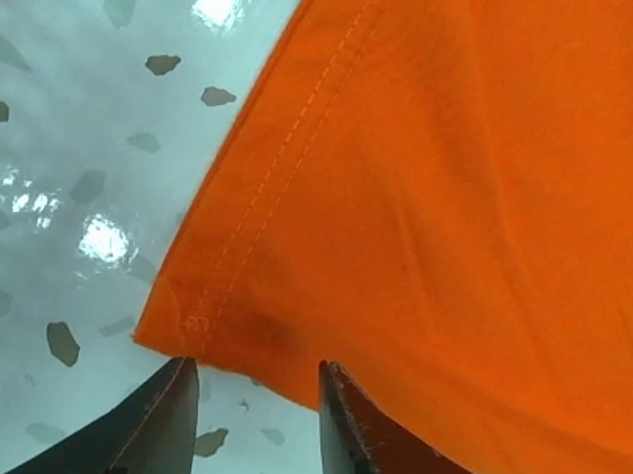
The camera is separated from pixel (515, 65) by 17 cm.
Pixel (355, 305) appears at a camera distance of 18 cm.
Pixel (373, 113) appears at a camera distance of 17 cm.
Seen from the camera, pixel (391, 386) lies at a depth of 18 cm.
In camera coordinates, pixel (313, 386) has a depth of 18 cm.
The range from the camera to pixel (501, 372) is 19 cm.
